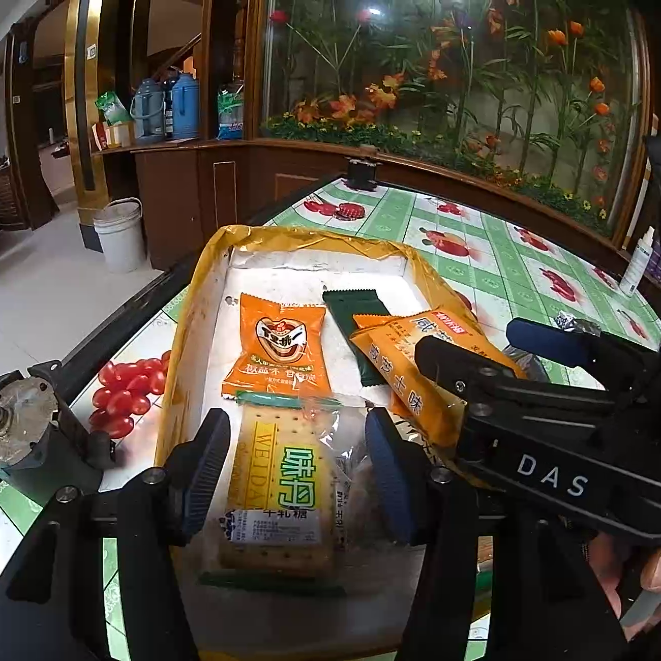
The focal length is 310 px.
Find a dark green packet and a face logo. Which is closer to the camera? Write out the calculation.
Dark green packet: pixel (344, 304), depth ≈ 25.2 cm
Face logo: pixel (282, 338), depth ≈ 20.6 cm
Comparison: 20.6 < 25.2
Closer: face logo
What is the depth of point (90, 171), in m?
1.492
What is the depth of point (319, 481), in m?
0.131
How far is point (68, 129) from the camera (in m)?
1.329
